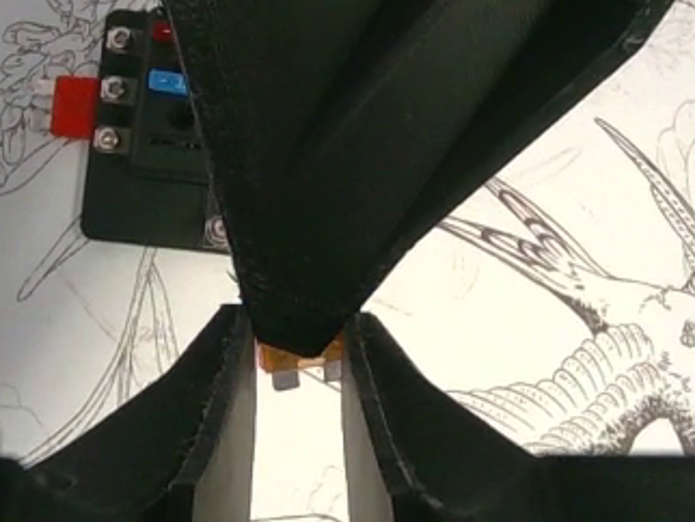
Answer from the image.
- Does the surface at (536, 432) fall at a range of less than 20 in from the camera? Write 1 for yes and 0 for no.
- 1
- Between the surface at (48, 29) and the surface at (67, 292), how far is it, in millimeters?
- ~81 mm.
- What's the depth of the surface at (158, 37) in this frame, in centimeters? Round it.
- ~23 cm.
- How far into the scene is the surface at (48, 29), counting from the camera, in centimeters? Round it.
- ~25 cm.
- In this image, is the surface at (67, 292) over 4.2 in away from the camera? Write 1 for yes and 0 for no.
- 1
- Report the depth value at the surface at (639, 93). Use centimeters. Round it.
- ~28 cm.
